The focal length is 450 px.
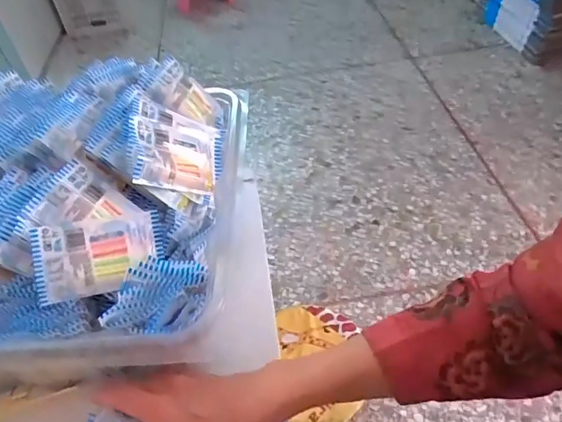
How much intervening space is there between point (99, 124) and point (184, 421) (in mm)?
286

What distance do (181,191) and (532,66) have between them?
2300mm

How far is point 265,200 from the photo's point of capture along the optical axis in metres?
1.532

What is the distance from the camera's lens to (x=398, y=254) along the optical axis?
4.404ft

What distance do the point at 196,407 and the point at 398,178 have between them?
1.374 m

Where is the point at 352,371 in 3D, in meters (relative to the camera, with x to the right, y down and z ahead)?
(0.054, 0.121, 0.338)

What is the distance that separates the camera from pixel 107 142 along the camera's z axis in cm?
42.5

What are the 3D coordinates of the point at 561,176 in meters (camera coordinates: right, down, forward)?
(0.936, -0.116, 1.495)

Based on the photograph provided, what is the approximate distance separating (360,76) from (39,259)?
2014 millimetres

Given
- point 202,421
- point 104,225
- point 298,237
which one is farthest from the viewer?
point 298,237

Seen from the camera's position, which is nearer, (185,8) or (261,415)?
(261,415)

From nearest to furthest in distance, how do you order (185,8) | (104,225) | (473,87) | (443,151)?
(104,225), (443,151), (473,87), (185,8)

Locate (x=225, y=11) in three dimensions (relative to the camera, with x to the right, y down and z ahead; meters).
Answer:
(-0.337, -1.213, 2.721)

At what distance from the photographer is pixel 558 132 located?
1.706 m

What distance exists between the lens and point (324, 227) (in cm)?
145.2

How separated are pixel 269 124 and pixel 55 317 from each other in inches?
62.95

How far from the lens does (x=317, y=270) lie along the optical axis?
51.99 inches

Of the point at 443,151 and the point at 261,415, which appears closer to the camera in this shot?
the point at 261,415

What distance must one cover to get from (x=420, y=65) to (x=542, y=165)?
2.862 ft

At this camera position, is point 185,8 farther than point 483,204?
Yes

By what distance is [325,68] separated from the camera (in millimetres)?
2292

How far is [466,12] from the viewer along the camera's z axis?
8.220 feet

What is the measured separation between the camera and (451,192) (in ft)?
4.971
